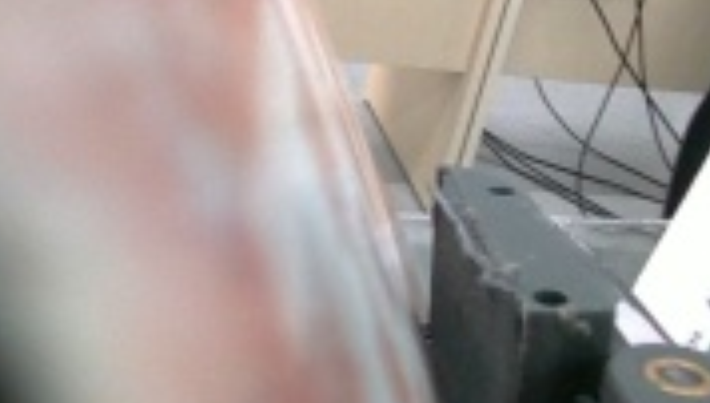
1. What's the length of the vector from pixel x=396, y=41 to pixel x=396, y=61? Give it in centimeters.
about 4cm
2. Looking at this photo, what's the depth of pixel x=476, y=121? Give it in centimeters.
about 166cm
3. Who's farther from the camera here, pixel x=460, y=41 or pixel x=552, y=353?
pixel x=460, y=41
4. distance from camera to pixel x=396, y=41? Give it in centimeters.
about 152cm
